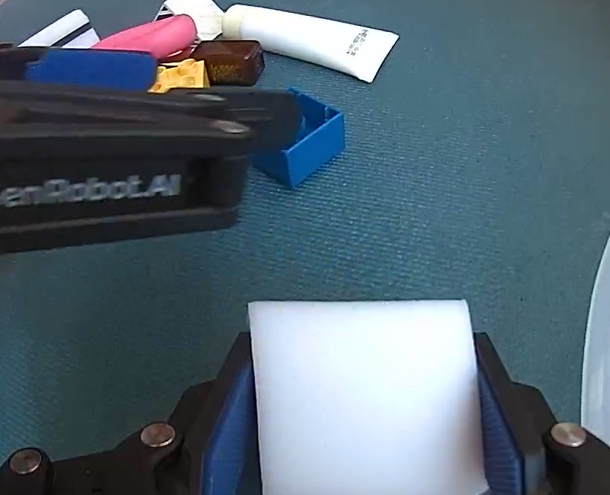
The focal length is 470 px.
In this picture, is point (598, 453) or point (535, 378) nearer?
point (598, 453)

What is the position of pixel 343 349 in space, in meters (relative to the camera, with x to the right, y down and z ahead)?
(0.008, 0.023, 0.104)

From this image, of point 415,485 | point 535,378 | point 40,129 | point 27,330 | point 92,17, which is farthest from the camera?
point 92,17

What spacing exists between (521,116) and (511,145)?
2.4 cm

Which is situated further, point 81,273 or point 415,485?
point 81,273

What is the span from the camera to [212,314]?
6.22 inches

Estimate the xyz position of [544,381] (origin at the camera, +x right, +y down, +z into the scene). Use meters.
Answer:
(0.073, 0.043, 0.128)

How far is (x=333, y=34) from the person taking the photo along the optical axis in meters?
0.230

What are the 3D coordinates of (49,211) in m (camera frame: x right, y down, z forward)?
(-0.040, -0.005, 0.066)

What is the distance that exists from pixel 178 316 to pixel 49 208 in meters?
0.098

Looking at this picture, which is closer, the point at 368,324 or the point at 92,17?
the point at 368,324

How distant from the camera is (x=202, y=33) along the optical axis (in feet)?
0.881

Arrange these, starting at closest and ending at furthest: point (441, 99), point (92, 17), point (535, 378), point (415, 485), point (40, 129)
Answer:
point (40, 129)
point (415, 485)
point (535, 378)
point (441, 99)
point (92, 17)

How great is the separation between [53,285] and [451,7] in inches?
11.26

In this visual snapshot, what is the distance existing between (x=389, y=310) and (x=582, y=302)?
0.083 metres

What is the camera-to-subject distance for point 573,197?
0.168 m

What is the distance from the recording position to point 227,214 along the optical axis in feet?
0.278

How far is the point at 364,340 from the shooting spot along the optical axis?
104mm

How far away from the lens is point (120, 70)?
16.8cm

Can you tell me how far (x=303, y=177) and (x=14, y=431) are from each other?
149 millimetres

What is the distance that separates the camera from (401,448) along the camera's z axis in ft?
0.306

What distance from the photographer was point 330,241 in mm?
170
